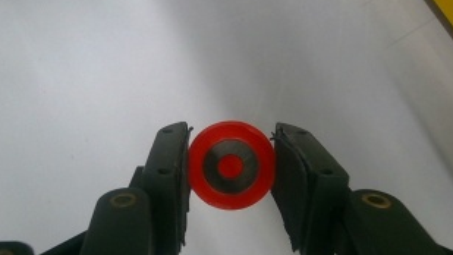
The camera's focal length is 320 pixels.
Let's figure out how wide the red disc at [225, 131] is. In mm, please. 24 mm.
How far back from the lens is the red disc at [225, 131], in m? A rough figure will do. 0.09 m.
